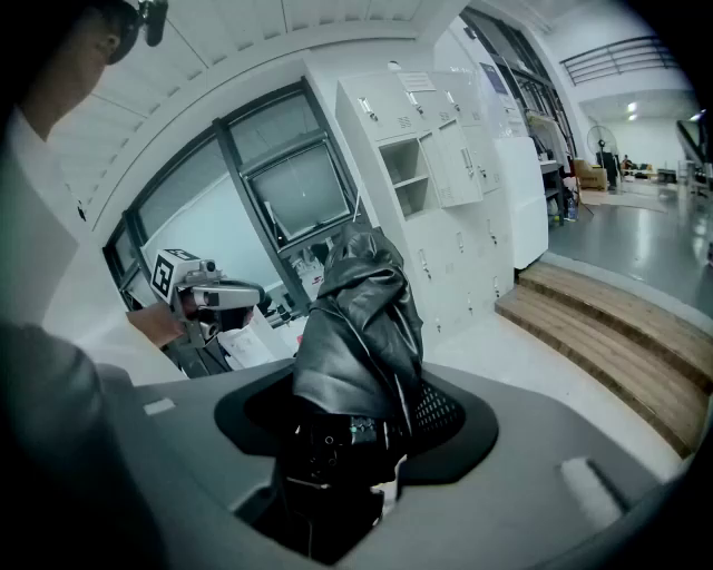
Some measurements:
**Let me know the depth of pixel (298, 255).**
Approx. 1.71 m

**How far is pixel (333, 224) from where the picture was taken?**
Approx. 1.50 m

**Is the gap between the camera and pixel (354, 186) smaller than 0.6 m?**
No

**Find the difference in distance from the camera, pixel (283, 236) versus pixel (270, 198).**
Approx. 0.24 m

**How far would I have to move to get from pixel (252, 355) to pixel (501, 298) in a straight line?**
Approx. 2.05 m

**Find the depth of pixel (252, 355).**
Approx. 1.10 m

